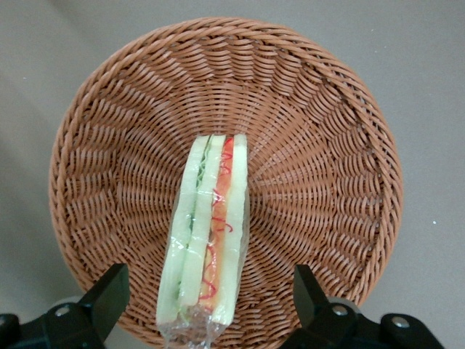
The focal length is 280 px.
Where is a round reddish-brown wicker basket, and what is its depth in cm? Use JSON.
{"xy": [327, 145], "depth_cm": 26.4}
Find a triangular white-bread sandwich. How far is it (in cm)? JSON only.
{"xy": [208, 241], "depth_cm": 19.0}
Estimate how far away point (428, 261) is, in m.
0.285
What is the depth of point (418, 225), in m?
0.279
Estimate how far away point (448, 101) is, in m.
0.259
